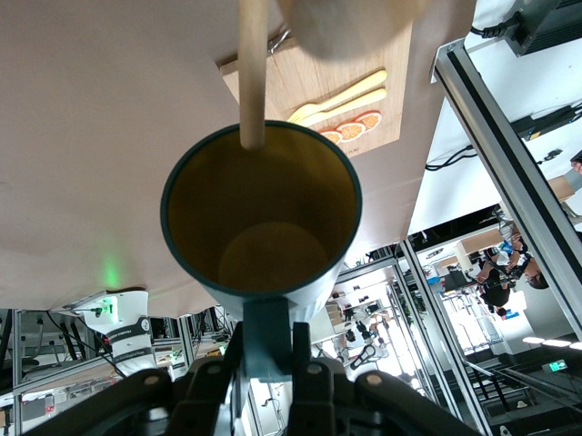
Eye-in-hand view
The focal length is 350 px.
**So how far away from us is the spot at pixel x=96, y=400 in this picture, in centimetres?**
10.2

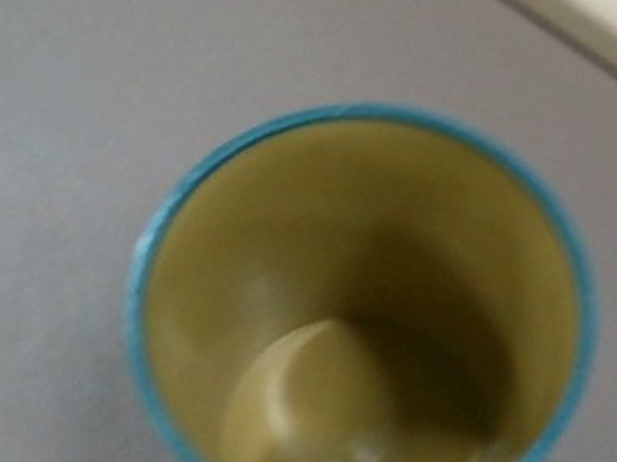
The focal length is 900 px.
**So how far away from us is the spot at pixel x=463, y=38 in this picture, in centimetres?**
30.8

